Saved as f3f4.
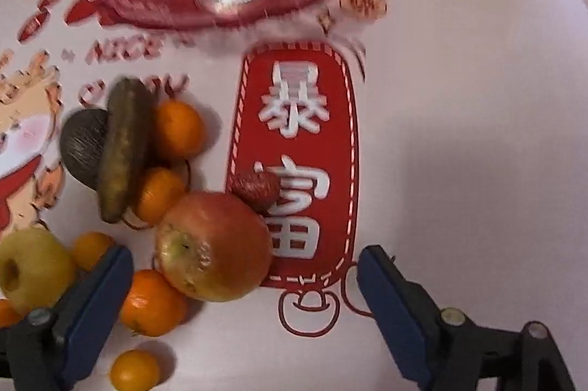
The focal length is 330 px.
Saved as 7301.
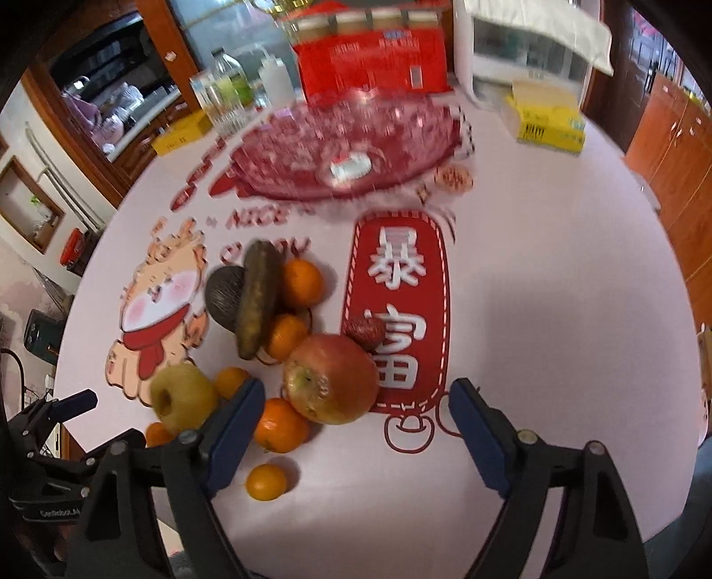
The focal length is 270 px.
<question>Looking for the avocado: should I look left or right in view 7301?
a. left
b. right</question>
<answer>a. left</answer>
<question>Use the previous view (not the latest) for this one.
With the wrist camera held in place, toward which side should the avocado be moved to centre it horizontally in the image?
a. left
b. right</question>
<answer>b. right</answer>
